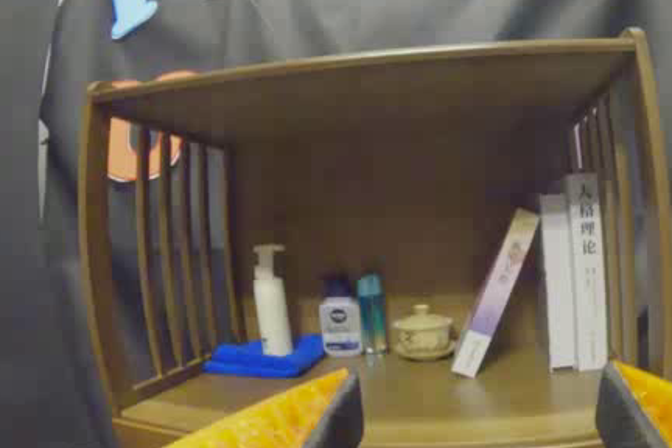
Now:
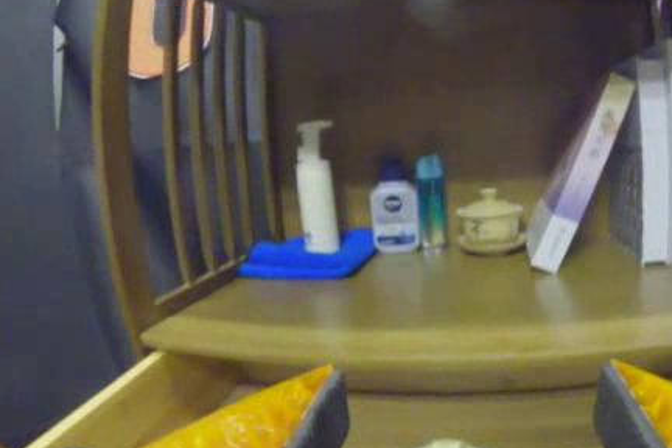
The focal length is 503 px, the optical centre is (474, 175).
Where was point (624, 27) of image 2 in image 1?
[544, 153]
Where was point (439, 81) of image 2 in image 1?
[378, 206]
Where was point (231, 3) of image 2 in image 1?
[193, 138]
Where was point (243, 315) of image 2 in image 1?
[207, 403]
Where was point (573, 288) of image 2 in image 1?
[492, 390]
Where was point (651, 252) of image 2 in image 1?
[559, 359]
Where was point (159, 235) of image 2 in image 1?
[134, 327]
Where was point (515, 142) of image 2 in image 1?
[449, 260]
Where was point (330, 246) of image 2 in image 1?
[284, 350]
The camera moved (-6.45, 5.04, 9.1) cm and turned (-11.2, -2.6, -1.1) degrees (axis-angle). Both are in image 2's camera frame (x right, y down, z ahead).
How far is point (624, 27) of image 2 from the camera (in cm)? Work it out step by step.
Same point in image 1: (544, 153)
Lens distortion: too large to triangulate
Depth ≈ 66.3 cm
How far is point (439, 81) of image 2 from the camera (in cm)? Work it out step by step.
Same point in image 1: (378, 206)
Lens distortion: too large to triangulate
Depth ≈ 68.1 cm
